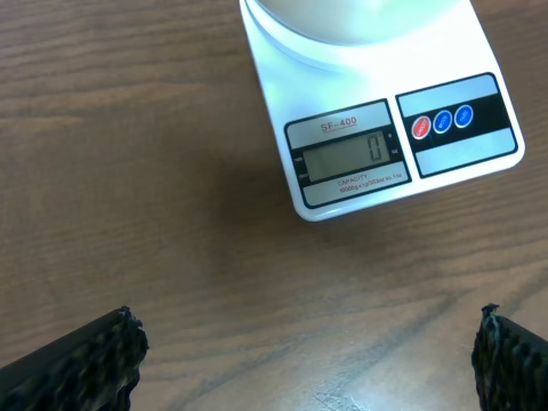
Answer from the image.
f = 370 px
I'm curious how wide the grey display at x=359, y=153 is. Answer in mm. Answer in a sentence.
From the image, the width of the grey display at x=359, y=153 is estimated at 19 mm.

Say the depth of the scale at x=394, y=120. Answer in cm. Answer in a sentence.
The range from the camera to the scale at x=394, y=120 is 23.1 cm.

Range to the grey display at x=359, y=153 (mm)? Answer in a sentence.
The grey display at x=359, y=153 appears at a camera distance of 227 mm.

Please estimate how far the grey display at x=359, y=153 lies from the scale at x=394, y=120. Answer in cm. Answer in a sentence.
The 3D distance between the grey display at x=359, y=153 and the scale at x=394, y=120 comes to 3.1 cm.

